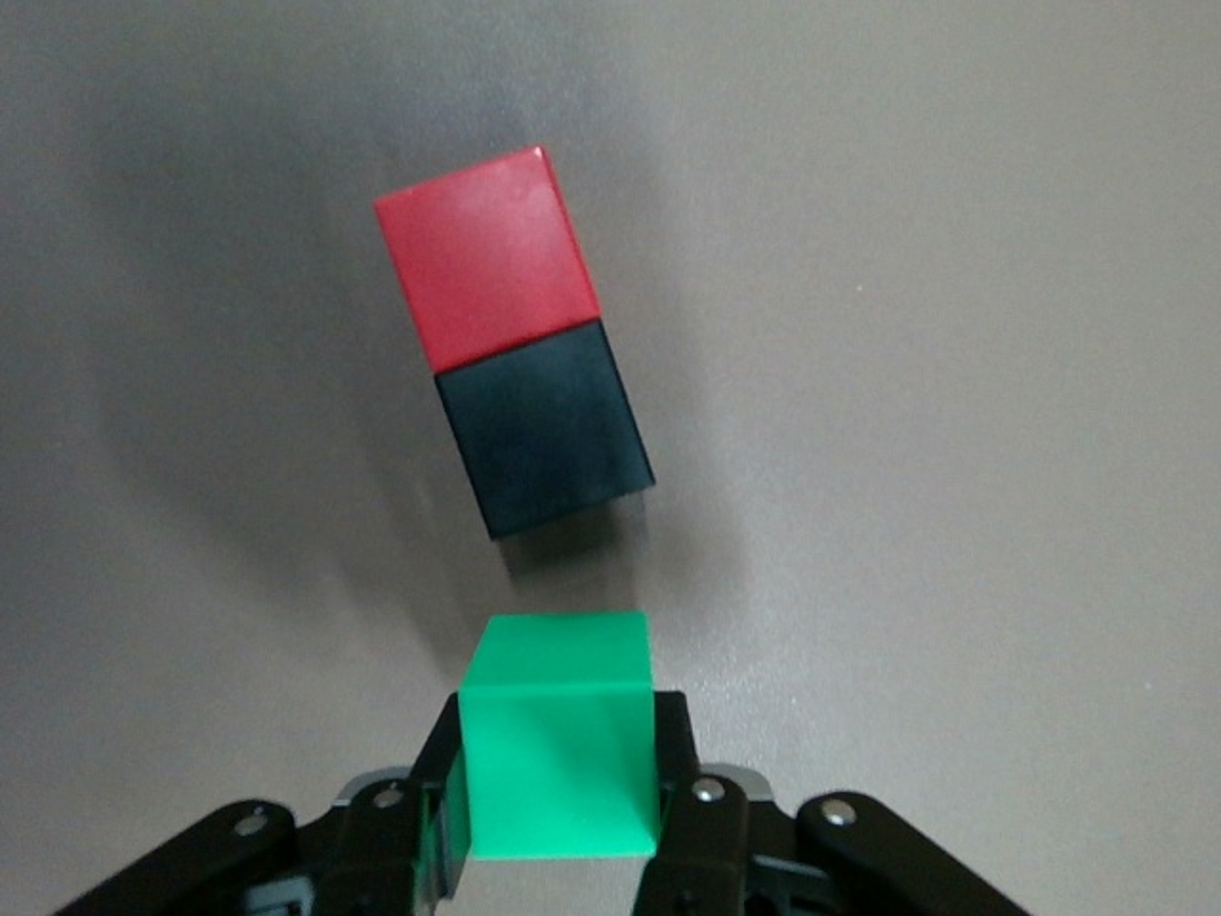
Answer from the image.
Operator: Not the length, the width: how wide is the green cube? (Unit: cm)
Robot: 3.4 centimetres
Operator: Measure longest side of the green cube. (Unit: cm)
Robot: 5.0 centimetres
